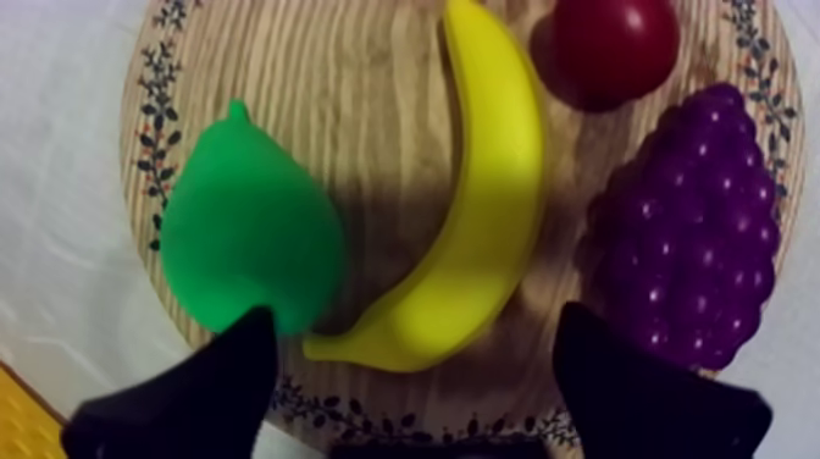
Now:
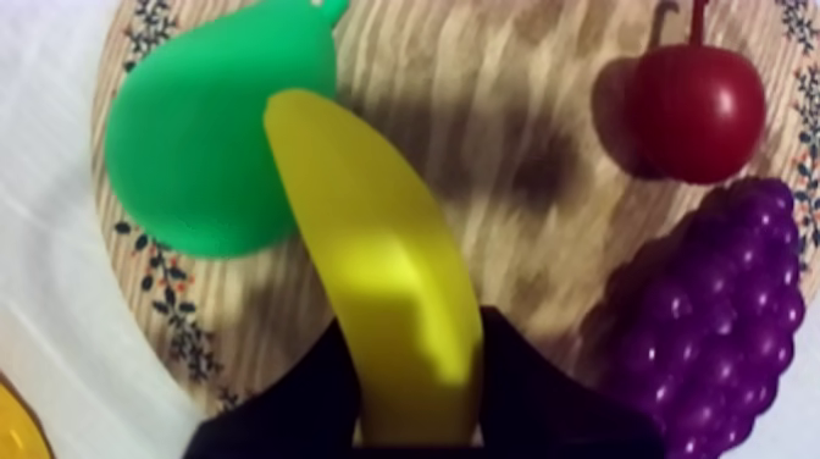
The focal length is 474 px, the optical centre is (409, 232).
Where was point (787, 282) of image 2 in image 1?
[750, 165]
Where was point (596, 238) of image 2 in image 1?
[566, 175]
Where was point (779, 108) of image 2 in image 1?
[709, 22]
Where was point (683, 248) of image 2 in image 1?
[647, 163]
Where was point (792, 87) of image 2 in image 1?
[716, 1]
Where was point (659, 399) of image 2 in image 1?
[654, 301]
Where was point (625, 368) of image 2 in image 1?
[617, 281]
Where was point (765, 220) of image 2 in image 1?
[715, 117]
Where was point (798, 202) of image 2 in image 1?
[754, 101]
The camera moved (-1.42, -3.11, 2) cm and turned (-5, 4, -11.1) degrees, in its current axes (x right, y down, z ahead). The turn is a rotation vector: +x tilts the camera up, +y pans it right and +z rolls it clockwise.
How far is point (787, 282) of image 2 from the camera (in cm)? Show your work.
In image 1: (750, 165)
Lens distortion: too large to triangulate
Estimated depth ≈ 12.9 cm
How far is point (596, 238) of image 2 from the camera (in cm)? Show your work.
In image 1: (566, 175)
Lens distortion: too large to triangulate
Estimated depth ≈ 17.3 cm
